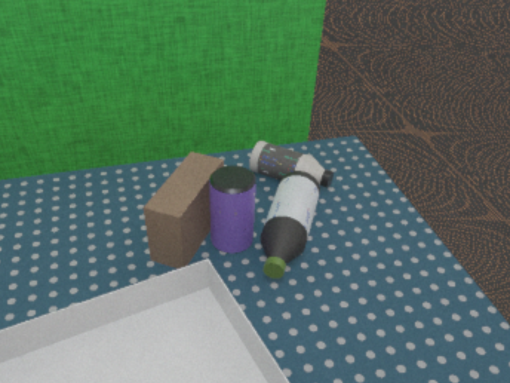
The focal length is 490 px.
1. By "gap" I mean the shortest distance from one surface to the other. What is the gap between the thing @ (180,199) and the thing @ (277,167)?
4 inches.
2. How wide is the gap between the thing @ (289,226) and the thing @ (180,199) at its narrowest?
3 inches.
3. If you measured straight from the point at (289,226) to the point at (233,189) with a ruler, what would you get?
4 inches.
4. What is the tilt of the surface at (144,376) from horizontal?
0°.
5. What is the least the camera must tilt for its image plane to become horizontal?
53°.
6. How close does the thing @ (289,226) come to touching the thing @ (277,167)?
1 inch.
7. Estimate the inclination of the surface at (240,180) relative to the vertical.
88°.
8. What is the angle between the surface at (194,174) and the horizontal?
0°.
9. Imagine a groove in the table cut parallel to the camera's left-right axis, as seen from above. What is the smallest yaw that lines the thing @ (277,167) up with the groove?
28°.
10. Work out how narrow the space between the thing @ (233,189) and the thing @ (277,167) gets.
5 inches.
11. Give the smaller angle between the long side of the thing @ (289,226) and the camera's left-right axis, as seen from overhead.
76°.
